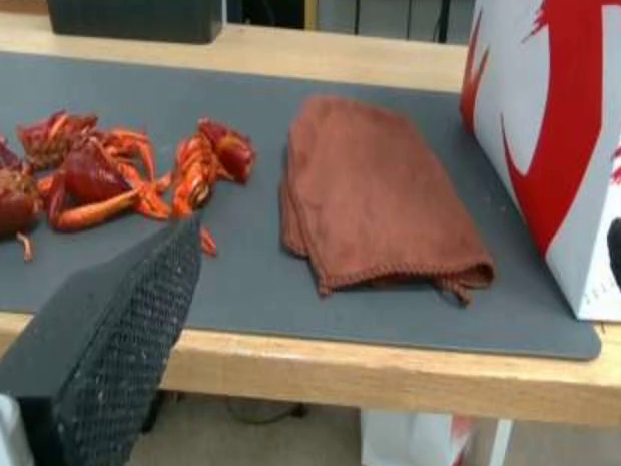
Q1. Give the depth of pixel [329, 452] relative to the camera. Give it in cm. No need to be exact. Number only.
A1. 120

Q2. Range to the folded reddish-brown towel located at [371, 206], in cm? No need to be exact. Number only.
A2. 33

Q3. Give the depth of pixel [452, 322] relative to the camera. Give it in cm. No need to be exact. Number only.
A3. 27

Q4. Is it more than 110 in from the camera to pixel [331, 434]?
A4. No

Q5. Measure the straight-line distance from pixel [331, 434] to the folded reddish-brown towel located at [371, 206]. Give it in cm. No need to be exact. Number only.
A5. 98

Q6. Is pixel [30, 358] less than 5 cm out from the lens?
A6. No

